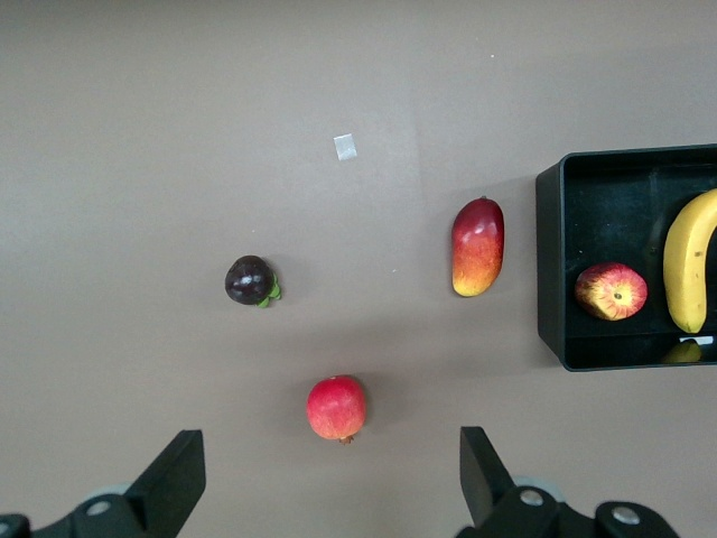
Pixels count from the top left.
How far away does the spot at pixel (424,370) sit from the point where this was shot? In cm, please.
About 58.6 centimeters.
What is the true 3D distance from the banana near (690,261) to the small pale tag near (345,147)? In cm, please.
About 44.7 centimeters.
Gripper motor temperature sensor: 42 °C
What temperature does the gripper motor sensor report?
The gripper motor sensor reports a temperature of 42 °C.
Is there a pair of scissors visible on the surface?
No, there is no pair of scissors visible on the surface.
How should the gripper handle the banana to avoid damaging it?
The gripper should hold the banana gently around its middle, using light pressure to avoid bruising it.
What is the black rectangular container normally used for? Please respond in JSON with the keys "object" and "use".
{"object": "black rectangular container", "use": "holding and organising items"}
